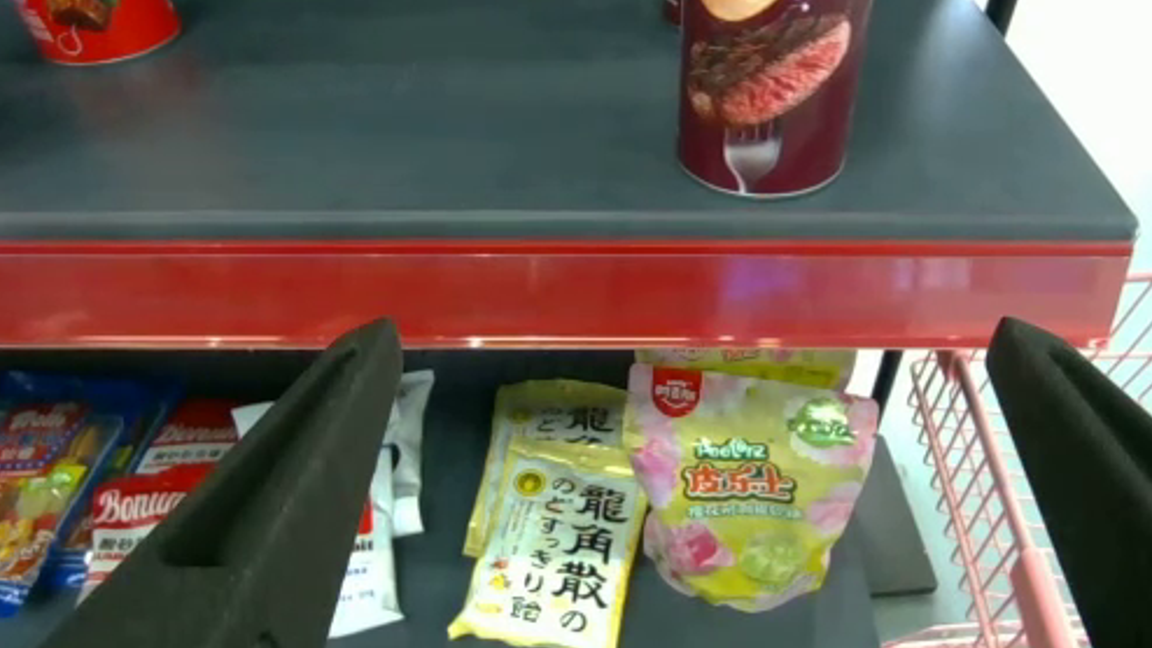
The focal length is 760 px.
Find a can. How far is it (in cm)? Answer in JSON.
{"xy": [777, 5], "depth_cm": 23.3}
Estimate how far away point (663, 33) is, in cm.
39.6
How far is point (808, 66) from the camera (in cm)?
24.5
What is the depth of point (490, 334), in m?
0.28
